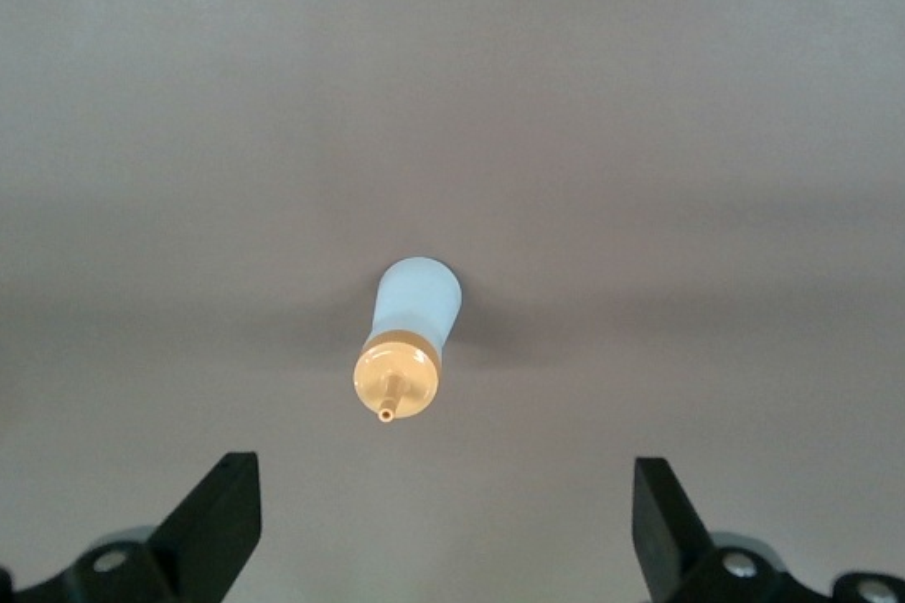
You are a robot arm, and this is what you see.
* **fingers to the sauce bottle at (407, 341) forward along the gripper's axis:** 9.1 in
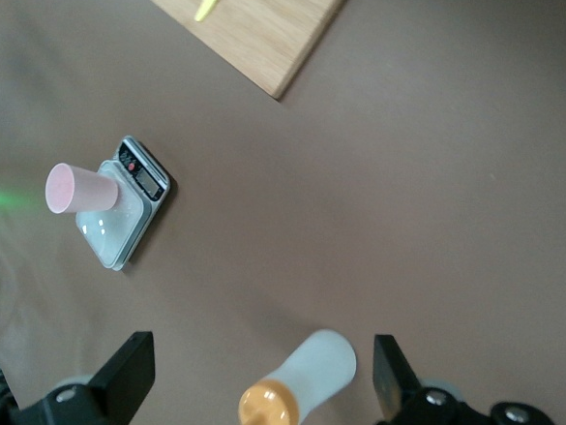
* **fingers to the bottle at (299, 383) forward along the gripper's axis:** 7.0 in
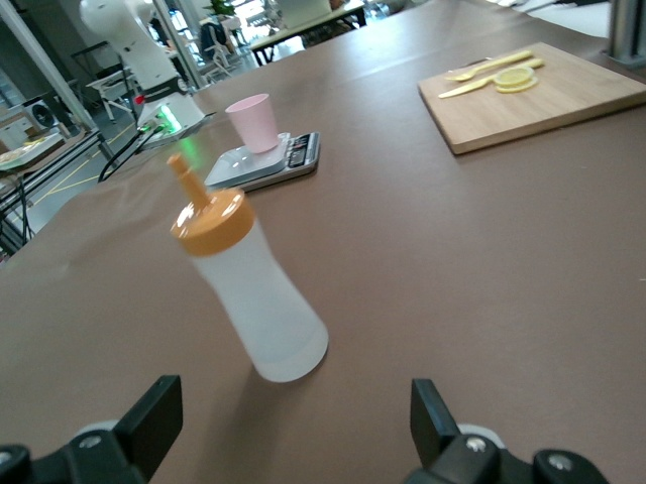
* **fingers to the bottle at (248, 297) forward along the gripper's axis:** 4.5 in
